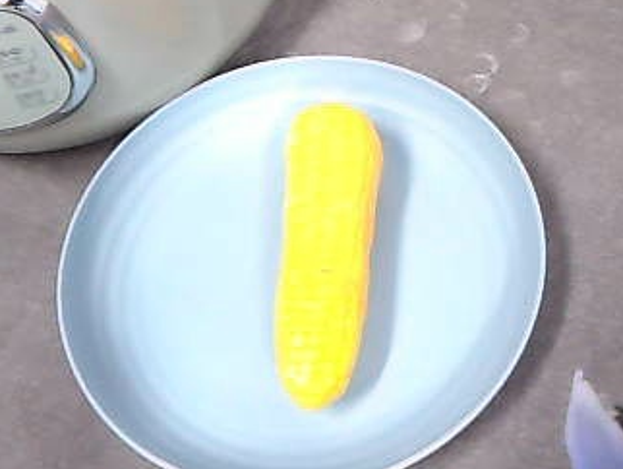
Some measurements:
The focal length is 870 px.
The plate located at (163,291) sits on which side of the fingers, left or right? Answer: left
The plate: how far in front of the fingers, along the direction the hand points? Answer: 231 millimetres
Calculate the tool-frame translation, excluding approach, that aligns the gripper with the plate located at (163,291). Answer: left: 48 millimetres, down: 81 millimetres
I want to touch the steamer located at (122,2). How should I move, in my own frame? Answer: left: 60 millimetres, up: 38 millimetres, forward: 249 millimetres
